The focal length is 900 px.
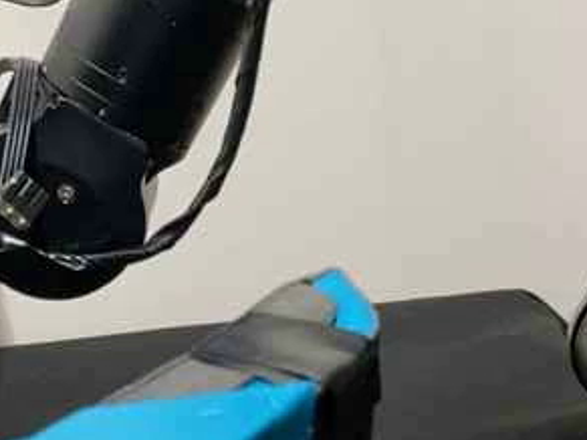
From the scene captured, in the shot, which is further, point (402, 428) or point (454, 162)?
point (454, 162)

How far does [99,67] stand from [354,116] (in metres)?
0.453

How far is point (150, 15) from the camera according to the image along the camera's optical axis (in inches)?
10.39

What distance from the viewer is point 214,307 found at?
29.18 inches

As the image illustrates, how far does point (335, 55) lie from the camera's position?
692mm

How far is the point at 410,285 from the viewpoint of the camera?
0.750 m

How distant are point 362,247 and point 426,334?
0.299 ft

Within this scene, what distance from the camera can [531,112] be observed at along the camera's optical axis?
723mm

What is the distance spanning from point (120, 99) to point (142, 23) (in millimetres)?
24

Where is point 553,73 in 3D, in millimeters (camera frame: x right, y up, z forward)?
(197, 112, 717)

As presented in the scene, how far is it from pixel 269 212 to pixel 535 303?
0.709 ft

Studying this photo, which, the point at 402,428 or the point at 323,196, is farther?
the point at 323,196

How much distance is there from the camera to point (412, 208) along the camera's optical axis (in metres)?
0.733

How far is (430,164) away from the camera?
725 millimetres

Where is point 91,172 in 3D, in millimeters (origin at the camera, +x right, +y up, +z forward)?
(-62, 15, 271)

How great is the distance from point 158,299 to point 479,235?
0.869 ft

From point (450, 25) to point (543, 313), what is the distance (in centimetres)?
22.8

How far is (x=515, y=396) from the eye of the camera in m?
0.589

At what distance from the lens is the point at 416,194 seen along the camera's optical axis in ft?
2.395

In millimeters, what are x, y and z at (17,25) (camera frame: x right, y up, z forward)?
(-204, 144, 651)
